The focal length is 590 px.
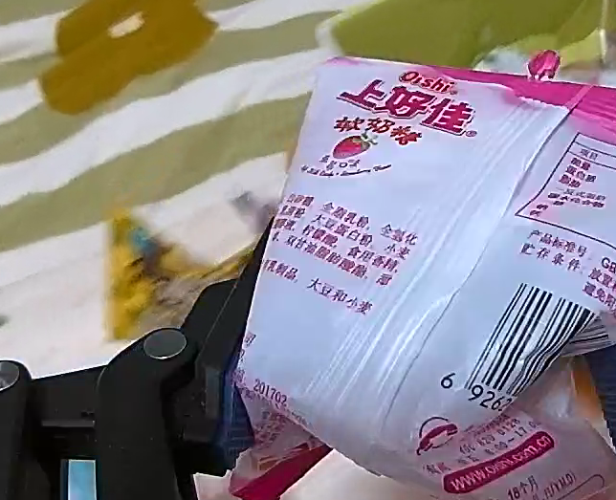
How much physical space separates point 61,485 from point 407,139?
77mm

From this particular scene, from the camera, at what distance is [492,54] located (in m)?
0.385

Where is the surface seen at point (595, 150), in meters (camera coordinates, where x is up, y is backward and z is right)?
(0.014, -0.079, 0.042)

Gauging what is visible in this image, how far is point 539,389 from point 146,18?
2.568ft

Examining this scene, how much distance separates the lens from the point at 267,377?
81mm

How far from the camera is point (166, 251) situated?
0.334 metres

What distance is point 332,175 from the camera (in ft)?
0.306

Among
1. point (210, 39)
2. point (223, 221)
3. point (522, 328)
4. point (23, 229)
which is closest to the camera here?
point (522, 328)

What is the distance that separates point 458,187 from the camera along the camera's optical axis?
0.082 meters

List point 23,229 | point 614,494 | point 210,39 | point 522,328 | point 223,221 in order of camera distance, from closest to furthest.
point 522,328 → point 614,494 → point 223,221 → point 23,229 → point 210,39

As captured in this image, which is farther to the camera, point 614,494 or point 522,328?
point 614,494

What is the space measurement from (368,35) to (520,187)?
0.905 feet

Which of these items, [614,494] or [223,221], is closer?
[614,494]

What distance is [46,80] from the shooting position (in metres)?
0.722

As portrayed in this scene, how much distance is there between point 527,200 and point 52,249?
0.623m

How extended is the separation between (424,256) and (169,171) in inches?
23.26

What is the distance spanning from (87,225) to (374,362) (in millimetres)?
605

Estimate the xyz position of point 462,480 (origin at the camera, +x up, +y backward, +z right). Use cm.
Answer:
(-3.4, -7.9, 2.0)

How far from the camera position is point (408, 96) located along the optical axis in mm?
97

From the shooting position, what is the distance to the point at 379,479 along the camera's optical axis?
0.321 m

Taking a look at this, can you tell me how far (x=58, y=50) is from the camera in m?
0.742

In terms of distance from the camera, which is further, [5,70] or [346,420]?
[5,70]

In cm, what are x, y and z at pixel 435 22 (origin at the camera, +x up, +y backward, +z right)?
(14.3, -34.7, 7.9)
